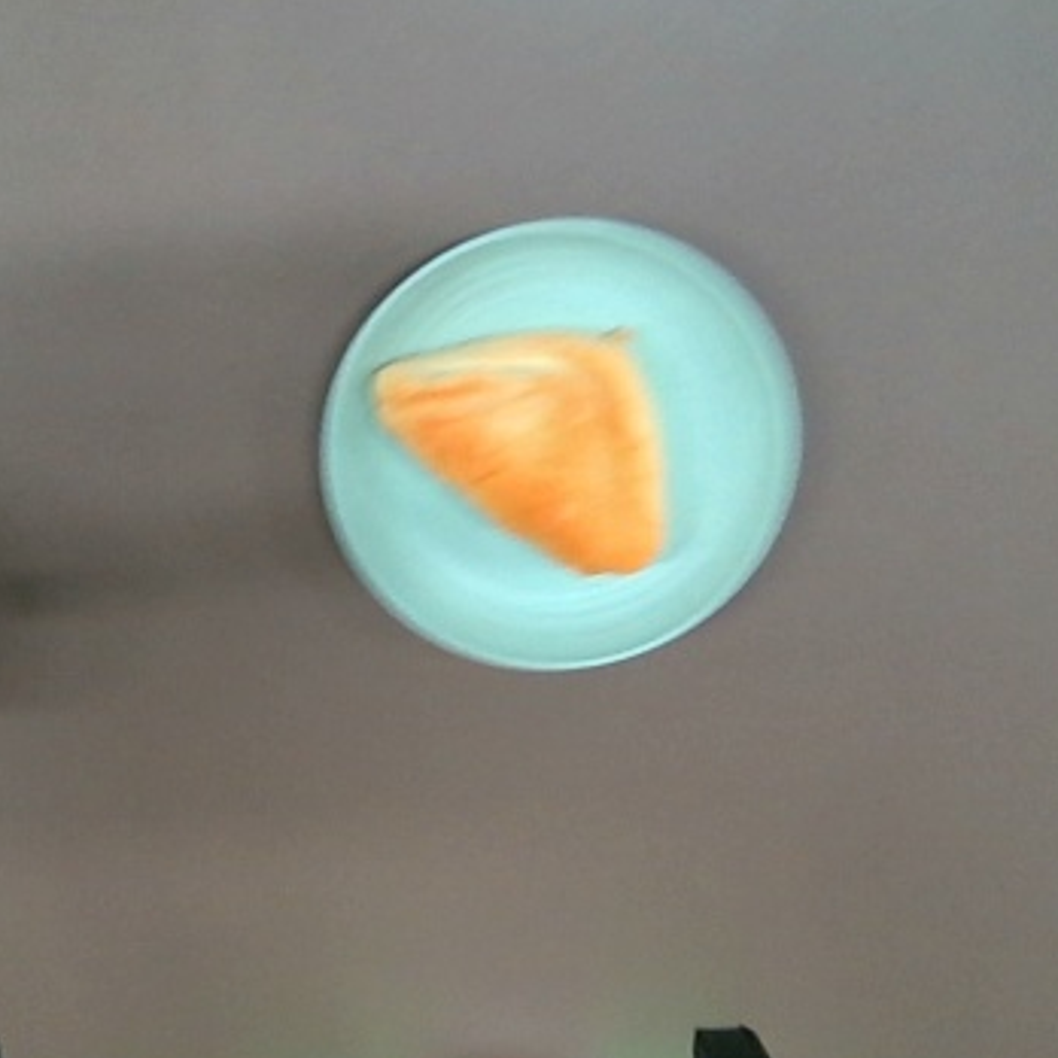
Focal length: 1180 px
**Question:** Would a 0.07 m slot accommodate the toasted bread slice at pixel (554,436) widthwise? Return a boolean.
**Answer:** false

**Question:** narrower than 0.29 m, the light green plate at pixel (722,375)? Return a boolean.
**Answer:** true

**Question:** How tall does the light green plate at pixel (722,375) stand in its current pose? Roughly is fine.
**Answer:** 0.02 m

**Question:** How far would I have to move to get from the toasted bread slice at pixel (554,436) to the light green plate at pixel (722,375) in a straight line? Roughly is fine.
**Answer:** 0.08 m

